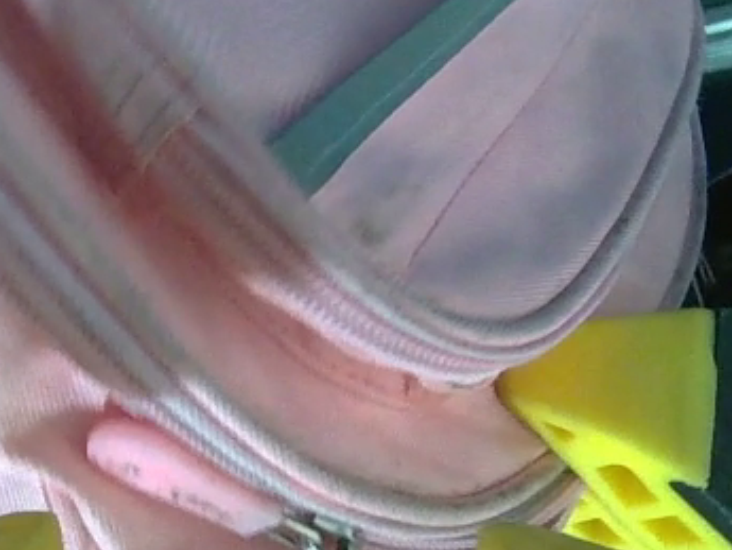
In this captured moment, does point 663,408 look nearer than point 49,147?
No

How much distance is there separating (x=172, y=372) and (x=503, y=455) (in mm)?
73

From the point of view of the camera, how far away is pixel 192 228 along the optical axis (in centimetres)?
11.7

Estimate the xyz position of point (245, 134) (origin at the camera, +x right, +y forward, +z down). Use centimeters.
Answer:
(-1.7, 11.2, -1.9)

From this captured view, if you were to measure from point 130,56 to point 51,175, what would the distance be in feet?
0.064

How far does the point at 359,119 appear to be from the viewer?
129 millimetres

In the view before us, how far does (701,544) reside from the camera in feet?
0.511

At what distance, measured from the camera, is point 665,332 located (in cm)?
16.1

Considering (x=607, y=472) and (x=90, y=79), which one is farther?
(x=607, y=472)

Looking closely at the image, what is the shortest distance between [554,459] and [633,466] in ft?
0.055

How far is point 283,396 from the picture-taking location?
5.01 inches

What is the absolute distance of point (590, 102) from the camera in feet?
0.610

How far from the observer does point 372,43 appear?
0.148m

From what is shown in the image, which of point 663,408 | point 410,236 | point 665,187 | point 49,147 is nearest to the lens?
point 49,147

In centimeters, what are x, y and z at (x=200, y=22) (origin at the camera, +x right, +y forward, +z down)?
(-2.5, 12.2, -3.8)

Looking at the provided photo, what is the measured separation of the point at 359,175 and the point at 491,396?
6.1 centimetres

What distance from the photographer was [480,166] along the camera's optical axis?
6.01 inches

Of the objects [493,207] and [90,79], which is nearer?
[90,79]

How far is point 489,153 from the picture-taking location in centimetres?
15.5

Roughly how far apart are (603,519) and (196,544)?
8.7 centimetres

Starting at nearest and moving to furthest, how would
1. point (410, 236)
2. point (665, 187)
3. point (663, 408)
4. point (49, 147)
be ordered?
point (49, 147) < point (410, 236) < point (663, 408) < point (665, 187)

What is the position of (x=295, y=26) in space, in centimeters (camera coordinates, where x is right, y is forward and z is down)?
(-1.2, 13.7, -4.1)
